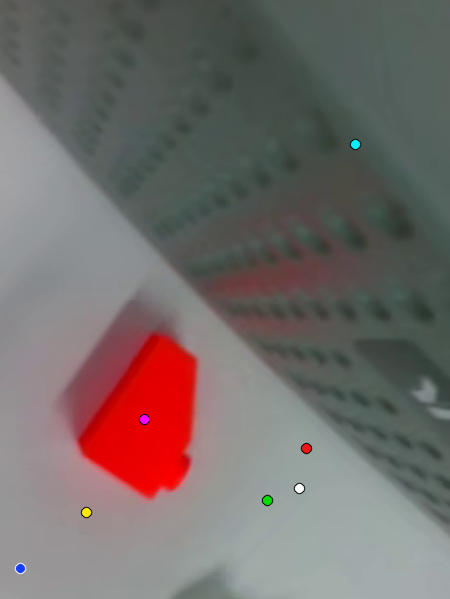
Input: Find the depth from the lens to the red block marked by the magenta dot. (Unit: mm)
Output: 190
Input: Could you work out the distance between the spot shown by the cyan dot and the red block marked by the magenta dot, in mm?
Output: 129
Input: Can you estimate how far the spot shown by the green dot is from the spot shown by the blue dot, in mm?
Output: 59
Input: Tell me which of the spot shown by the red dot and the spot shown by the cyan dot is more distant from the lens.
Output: spot shown by the red dot
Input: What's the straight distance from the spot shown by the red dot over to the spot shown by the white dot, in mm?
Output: 10
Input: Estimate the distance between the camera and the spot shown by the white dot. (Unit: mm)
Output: 213
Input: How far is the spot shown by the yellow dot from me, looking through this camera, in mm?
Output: 202
